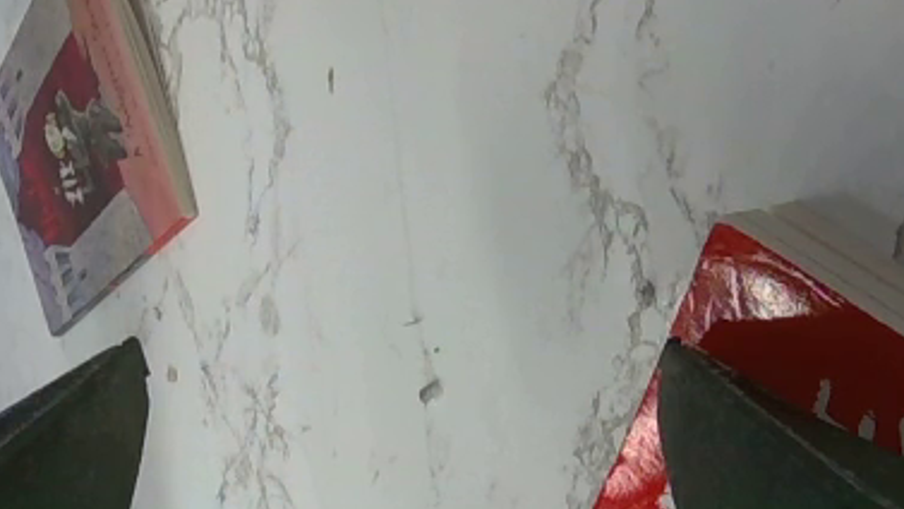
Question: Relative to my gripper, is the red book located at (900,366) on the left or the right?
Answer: Right

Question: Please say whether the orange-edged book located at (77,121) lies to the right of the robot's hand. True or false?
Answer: False

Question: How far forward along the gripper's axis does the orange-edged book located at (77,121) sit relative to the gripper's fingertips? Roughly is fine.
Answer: 218 millimetres

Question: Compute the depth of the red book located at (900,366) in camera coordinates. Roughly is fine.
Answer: 119 millimetres

